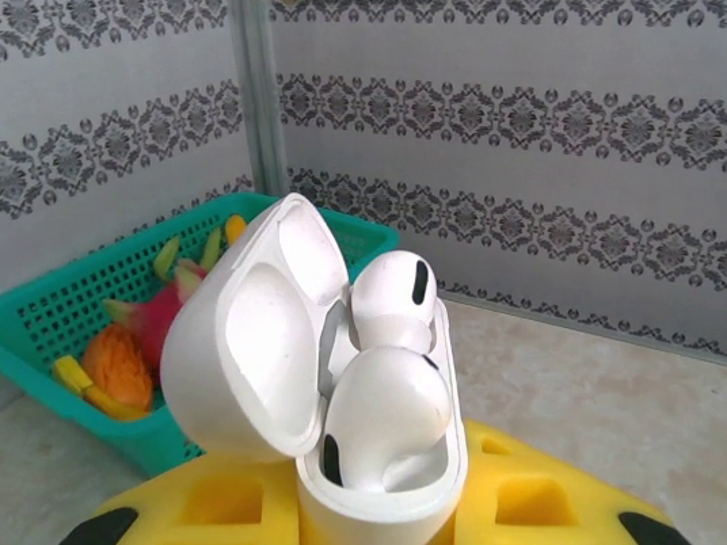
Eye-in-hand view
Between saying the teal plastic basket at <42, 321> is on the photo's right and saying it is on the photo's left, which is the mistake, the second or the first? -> the first
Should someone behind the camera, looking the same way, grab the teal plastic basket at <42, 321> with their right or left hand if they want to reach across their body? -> right
